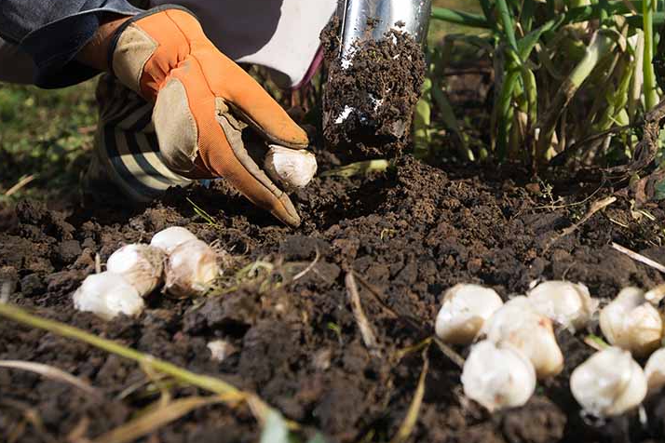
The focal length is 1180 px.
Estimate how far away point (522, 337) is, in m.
0.710
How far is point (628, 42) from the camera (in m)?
1.076
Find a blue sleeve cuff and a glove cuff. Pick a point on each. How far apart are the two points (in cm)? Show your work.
Blue sleeve cuff: at (67, 46), depth ≈ 97.3 cm
Glove cuff: at (142, 47), depth ≈ 96.9 cm
Offset in the image plane ≈ 6.4 cm
Depth offset = 97.3 - 96.9 = 0.4 cm
Total distance = √(offset in the image plane² + depth offset²) = √(6.4² + 0.4²) = 6.4 cm
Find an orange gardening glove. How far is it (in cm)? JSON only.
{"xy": [203, 105], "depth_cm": 97.0}
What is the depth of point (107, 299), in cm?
78.9
